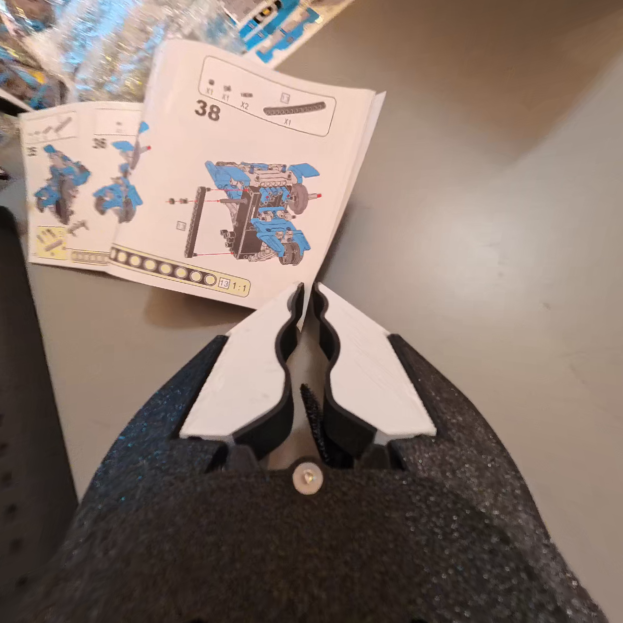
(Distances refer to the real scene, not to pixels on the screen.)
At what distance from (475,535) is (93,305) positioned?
10.82 inches

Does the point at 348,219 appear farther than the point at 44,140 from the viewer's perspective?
No

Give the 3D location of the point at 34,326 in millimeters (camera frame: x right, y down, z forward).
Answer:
(-238, 13, 225)

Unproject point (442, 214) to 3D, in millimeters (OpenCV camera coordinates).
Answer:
(80, -59, 160)

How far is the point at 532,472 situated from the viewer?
0.411ft

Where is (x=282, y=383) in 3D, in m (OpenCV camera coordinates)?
(-0.009, 0.021, 0.076)

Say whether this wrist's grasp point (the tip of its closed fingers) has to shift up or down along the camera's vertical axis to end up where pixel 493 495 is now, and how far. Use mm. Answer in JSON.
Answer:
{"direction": "down", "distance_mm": 52}

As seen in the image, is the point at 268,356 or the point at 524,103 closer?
the point at 268,356

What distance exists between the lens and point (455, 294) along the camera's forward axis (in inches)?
5.88

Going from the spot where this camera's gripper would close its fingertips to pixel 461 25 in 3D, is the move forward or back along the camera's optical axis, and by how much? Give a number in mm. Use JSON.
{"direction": "forward", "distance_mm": 30}

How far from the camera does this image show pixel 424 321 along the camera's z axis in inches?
5.93

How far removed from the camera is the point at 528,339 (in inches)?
5.37

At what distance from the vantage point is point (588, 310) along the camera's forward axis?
132 mm

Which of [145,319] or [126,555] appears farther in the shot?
[145,319]

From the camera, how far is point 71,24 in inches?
10.01

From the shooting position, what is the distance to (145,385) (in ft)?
0.623

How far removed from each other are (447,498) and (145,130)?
0.640 ft

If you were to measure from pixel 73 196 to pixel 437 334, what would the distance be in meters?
0.298

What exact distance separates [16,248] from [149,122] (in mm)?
229

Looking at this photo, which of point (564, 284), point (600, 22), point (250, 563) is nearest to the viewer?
point (250, 563)

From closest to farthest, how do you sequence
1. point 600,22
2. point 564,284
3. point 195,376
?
point 195,376
point 564,284
point 600,22

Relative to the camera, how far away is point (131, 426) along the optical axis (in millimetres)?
65

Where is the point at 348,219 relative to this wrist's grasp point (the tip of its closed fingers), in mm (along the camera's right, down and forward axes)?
(25, -47, 23)

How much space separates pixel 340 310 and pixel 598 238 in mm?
147

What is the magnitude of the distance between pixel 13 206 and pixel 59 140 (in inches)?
4.78

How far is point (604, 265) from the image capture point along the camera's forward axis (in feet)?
0.441

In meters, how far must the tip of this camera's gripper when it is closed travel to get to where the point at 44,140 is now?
0.264
